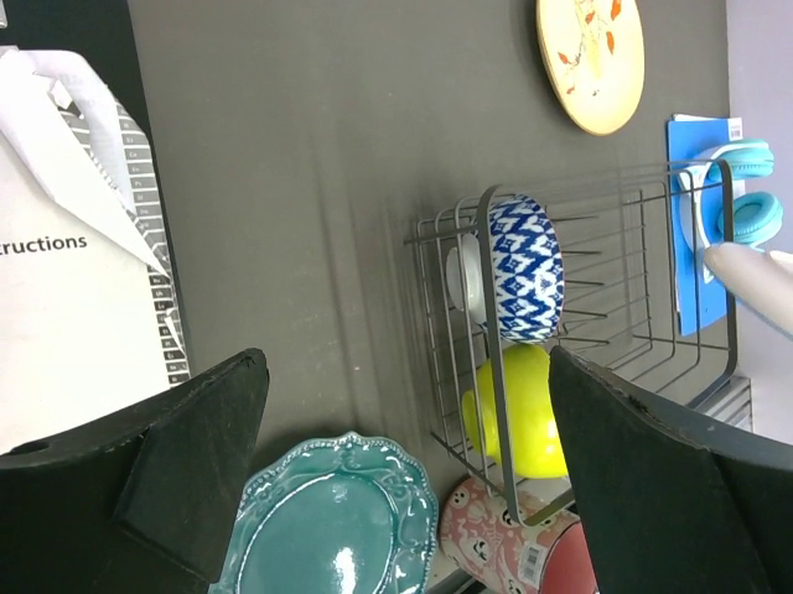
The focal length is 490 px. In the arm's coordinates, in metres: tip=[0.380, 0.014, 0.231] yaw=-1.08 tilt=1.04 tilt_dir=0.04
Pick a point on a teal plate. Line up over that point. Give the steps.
Teal plate: at (340, 519)
Where the gripper would land: (220, 332)
Gap right in the picture ~ 0.091 m
Gap up in the picture ~ -0.148 m
Picture right, in the arm's axes = (cos(yaw), sin(yaw)) = (cos(-1.08), sin(-1.08)) = (0.471, -0.882)
Picture up, in the arm's axes = (-sin(yaw), cos(yaw)) = (0.882, 0.471)
Move = gap right * picture right + gap up * picture up = 0.091 * (0.471, -0.882) + (-0.148) * (0.882, 0.471) = (-0.088, -0.150) m
New position = tip + move = (0.380, 0.014) + (-0.088, -0.150) = (0.292, -0.136) m
Length of the move = sqrt((-0.088)**2 + (-0.150)**2) = 0.174 m
Already lined up (within 0.02 m)? 0.174 >= 0.02, so no
